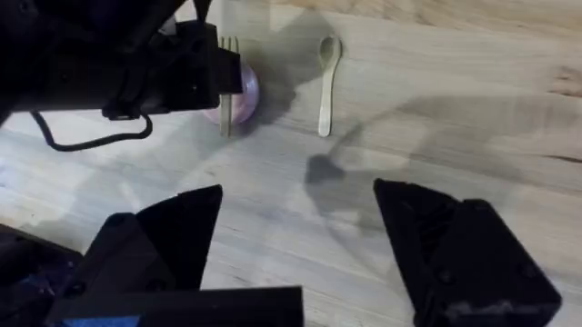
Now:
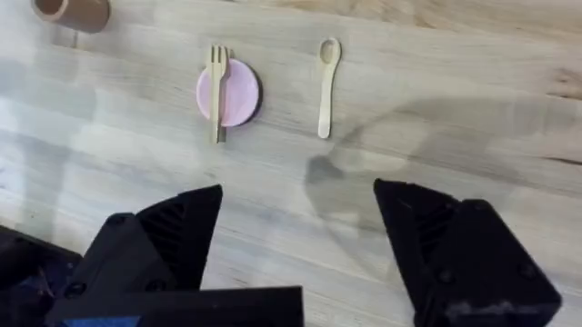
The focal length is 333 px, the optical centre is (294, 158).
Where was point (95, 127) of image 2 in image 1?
[96, 126]
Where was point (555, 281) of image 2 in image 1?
[555, 280]
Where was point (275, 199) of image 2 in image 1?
[276, 197]
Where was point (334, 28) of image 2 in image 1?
[334, 26]
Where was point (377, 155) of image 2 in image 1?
[378, 154]
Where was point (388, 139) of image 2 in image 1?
[389, 137]
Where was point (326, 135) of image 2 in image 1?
[326, 134]
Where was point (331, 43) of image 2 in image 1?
[331, 41]
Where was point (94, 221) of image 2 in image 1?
[95, 220]
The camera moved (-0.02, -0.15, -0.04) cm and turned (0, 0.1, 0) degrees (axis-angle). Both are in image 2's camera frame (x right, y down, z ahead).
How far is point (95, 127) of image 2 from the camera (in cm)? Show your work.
Same point in image 1: (96, 126)
Lens distortion: small
Corrected for the turn = (96, 126) rotated by (0, -0.1, 0) degrees = (95, 126)
Parallax in y = 126 − 127 = -1 px, too small to triangulate
Depth by eye ≈ 45.7 cm
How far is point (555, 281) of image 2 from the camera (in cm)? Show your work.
Same point in image 1: (555, 280)
Lens distortion: small
Corrected for the turn = (555, 280) rotated by (0, -0.1, 0) degrees = (554, 280)
Parallax in x = 554 − 555 = -1 px, too small to triangulate
Depth by eye ≈ 33.5 cm
